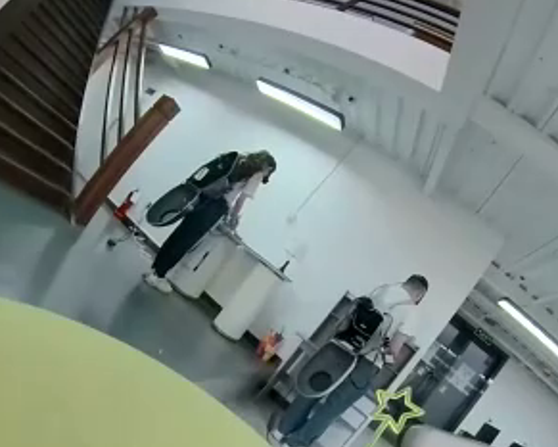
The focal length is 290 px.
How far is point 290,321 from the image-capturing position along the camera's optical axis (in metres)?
2.66

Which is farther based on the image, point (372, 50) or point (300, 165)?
point (300, 165)

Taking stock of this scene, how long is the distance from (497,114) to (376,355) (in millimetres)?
1869

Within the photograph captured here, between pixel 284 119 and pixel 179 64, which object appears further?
pixel 179 64

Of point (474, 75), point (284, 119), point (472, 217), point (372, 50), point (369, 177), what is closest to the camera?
point (474, 75)

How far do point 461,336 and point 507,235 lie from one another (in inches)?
75.61

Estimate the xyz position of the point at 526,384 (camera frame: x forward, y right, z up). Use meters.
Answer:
(2.805, 3.613, -2.117)

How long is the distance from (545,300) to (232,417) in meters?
3.73

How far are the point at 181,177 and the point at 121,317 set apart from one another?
262.0cm

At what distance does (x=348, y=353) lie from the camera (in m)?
1.71

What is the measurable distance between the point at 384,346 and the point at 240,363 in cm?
105.6

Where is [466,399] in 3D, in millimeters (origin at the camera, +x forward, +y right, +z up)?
(3077, 2734, -2428)

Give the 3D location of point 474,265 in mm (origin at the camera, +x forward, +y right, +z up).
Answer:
(2442, 1903, -314)

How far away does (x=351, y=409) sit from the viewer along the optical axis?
1.86 metres

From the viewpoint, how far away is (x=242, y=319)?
7.775ft

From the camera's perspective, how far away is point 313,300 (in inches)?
105.86

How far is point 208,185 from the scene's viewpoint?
2.45 meters

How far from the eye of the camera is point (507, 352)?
123.41 inches

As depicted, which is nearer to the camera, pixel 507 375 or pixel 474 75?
pixel 474 75

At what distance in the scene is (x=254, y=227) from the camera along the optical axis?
3.22 m

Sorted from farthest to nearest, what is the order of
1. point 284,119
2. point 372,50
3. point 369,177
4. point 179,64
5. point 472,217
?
point 179,64, point 284,119, point 369,177, point 472,217, point 372,50

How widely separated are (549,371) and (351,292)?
344.5 centimetres

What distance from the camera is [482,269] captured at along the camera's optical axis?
94.79 inches
